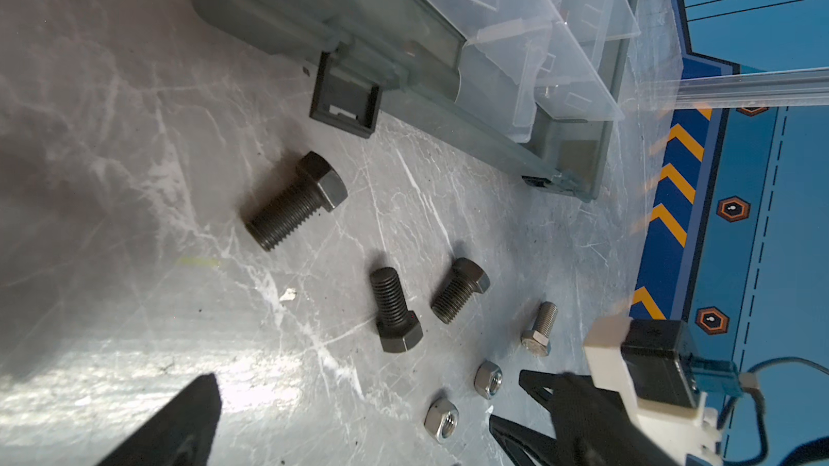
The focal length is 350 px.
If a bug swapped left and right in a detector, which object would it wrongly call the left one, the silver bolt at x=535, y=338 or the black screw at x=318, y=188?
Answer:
the silver bolt
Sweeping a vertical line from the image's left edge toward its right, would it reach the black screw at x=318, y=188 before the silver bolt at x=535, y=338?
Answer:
yes
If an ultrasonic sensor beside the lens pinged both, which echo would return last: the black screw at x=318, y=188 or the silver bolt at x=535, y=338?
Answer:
the silver bolt
